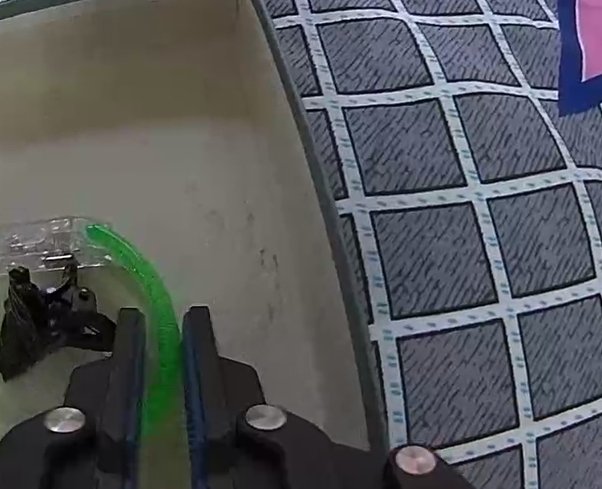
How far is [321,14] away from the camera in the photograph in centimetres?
18.1

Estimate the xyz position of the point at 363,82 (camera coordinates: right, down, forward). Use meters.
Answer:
(0.024, -0.056, 0.170)

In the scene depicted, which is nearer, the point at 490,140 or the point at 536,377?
the point at 536,377

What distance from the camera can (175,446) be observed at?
0.386ft

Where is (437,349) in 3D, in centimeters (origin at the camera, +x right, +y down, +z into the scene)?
(4.1, 3.0, 14.0)

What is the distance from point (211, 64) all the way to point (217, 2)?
0.072ft

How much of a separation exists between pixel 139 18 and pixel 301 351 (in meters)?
0.116

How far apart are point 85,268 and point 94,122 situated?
5.5 centimetres

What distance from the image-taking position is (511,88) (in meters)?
0.178

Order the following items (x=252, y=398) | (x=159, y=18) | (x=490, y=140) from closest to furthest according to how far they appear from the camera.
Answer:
(x=252, y=398), (x=159, y=18), (x=490, y=140)

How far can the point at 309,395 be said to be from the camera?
0.129 m

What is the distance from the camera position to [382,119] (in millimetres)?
166

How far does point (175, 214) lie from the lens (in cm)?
14.2

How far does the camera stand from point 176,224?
0.464 feet

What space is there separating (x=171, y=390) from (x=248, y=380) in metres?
0.039

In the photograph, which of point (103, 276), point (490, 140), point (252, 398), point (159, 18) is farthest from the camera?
point (490, 140)

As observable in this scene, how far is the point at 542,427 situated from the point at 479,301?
0.046m

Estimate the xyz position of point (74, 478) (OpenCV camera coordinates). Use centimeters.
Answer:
(-3.2, 3.7, 6.3)

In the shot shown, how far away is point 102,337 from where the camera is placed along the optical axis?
11.9 centimetres

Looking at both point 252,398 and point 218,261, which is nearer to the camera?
point 252,398

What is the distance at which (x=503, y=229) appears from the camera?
15.6 centimetres

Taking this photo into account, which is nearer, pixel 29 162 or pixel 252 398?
pixel 252 398
